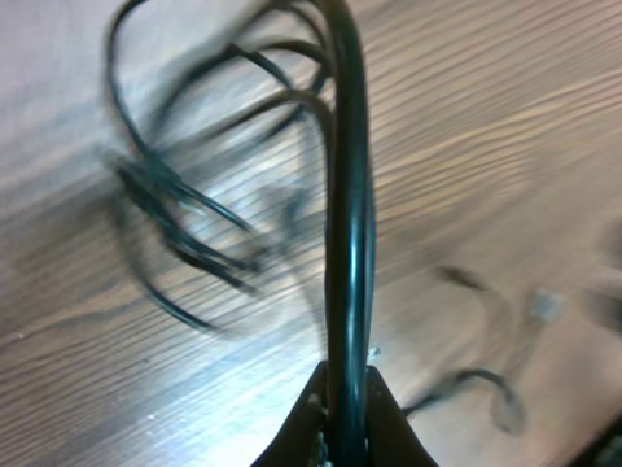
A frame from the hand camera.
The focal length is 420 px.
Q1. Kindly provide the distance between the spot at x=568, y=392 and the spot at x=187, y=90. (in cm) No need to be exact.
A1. The distance is about 45 cm.

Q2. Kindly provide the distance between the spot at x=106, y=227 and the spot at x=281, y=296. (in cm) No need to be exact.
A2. The distance is about 12 cm.

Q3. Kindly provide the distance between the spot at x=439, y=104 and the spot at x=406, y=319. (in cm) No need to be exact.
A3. The distance is about 18 cm.

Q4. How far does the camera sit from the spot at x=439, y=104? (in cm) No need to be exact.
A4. Around 34 cm.

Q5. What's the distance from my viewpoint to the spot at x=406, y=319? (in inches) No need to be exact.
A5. Looks like 13 in.

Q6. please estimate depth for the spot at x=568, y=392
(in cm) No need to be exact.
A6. The camera is 41 cm from the spot at x=568, y=392.

